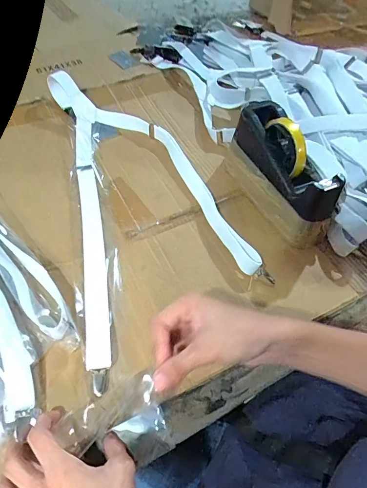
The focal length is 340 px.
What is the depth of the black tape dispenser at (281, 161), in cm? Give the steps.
Endpoints: (243, 107), (333, 210)
Actual size ≈ 18.9 cm
Size in the image = √((333 − 243)² + (210 − 107)²) = 137 px
Distance from the camera = focal length × actual size / size in the image = 340 × 18.9 / 137 = 46.9 cm
